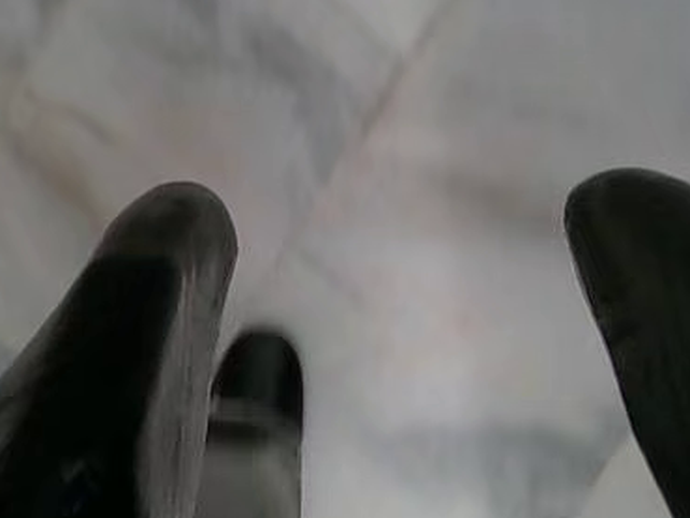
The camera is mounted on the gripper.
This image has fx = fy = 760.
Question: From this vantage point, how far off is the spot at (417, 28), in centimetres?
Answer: 64.4 cm

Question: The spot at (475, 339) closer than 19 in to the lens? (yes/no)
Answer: no

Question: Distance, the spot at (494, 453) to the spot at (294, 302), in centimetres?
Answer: 21.1 cm

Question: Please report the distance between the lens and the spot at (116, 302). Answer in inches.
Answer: 2.7 in

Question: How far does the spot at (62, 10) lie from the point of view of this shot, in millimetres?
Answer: 629 mm

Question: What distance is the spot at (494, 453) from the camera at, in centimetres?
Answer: 66.8 cm

